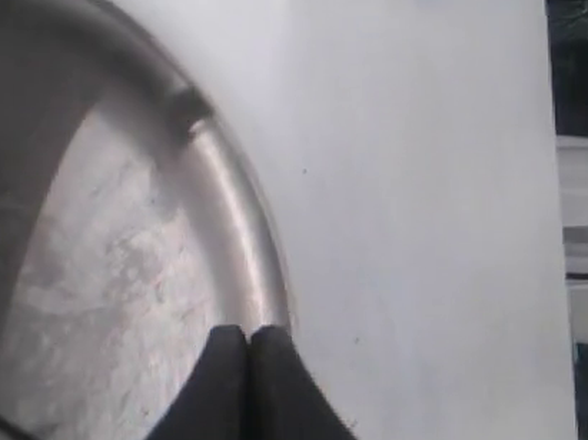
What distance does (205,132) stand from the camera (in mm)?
233

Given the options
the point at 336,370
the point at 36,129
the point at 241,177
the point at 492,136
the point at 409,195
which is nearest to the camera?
the point at 36,129

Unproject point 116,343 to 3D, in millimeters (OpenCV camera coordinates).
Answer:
(-52, 37, 207)

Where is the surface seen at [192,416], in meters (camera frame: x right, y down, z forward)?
(-0.012, 0.024, 0.087)

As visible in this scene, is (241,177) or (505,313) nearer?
(241,177)

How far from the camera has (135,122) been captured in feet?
0.69

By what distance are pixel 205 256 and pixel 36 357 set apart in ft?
0.23

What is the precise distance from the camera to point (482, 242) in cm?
51.3

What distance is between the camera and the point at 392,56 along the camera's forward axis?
1.300 ft

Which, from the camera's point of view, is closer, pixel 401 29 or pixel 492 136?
pixel 401 29

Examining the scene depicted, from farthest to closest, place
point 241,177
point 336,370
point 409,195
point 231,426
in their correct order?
1. point 409,195
2. point 336,370
3. point 241,177
4. point 231,426

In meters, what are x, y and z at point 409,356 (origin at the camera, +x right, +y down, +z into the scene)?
(0.062, 0.074, 0.392)

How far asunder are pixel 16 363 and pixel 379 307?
218 mm

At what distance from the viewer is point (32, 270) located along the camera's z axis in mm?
184

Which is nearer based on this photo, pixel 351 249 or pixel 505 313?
pixel 351 249

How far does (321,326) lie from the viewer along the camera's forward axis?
313 mm

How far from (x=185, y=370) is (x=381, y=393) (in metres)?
0.15

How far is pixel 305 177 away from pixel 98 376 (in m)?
0.14

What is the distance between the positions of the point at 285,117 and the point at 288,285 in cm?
7.0

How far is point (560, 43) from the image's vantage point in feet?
14.25

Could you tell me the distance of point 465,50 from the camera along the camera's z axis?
50.6 cm

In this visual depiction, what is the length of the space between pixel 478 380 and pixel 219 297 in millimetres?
295

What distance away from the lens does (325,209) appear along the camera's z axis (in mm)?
322
